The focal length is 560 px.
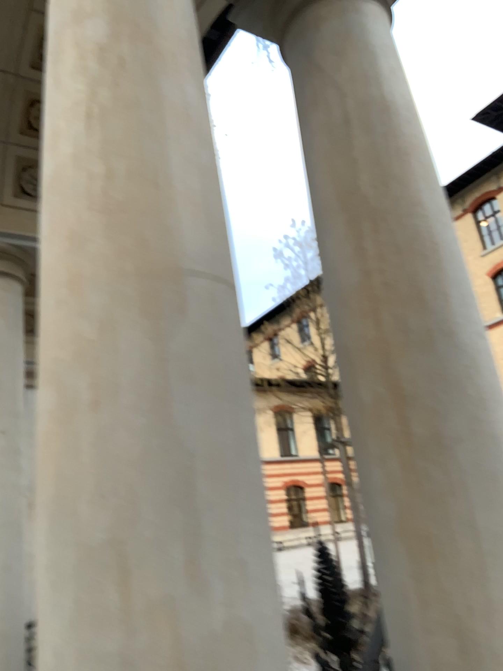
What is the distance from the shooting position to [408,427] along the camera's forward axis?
1.26 meters

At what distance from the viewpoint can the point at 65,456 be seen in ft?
2.84

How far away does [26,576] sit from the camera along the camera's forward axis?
2.65m

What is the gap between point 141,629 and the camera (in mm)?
750

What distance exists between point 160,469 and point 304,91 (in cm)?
131

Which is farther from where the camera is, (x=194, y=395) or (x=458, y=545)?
(x=458, y=545)

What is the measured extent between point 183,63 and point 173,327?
619 millimetres

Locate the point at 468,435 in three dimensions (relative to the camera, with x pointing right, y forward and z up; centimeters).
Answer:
(48, 123, -23)

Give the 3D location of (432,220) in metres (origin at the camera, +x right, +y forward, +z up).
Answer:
(0.46, 1.43, 0.28)

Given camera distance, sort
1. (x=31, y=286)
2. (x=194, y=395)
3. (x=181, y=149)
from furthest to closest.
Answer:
(x=31, y=286)
(x=181, y=149)
(x=194, y=395)

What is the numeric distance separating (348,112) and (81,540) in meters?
1.28

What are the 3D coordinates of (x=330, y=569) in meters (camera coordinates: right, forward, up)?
(0.16, 1.10, -0.47)

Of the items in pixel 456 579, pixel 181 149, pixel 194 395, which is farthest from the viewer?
pixel 456 579

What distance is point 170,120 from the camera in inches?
42.7

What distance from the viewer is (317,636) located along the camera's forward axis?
110 centimetres

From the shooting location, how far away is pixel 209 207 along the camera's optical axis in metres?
1.06

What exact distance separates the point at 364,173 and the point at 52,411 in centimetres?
101

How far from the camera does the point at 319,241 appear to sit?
1.56m

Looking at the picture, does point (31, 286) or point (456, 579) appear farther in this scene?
point (31, 286)

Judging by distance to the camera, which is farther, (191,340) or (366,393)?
(366,393)

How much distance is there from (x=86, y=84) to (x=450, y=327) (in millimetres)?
948

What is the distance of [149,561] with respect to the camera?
30.6 inches

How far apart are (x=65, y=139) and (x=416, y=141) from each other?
3.08ft
